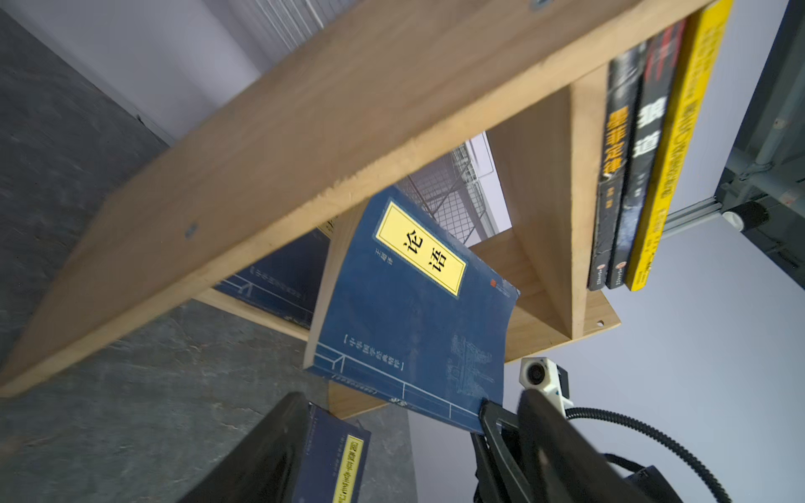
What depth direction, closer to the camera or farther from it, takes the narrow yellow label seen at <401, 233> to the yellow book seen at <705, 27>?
closer

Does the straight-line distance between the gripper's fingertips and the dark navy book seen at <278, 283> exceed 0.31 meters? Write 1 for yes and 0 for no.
0

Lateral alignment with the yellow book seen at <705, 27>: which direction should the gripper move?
right

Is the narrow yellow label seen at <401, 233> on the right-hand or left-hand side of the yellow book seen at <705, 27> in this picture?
left

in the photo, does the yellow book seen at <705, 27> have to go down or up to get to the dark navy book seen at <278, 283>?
down

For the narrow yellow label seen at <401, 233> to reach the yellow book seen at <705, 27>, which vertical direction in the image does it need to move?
up

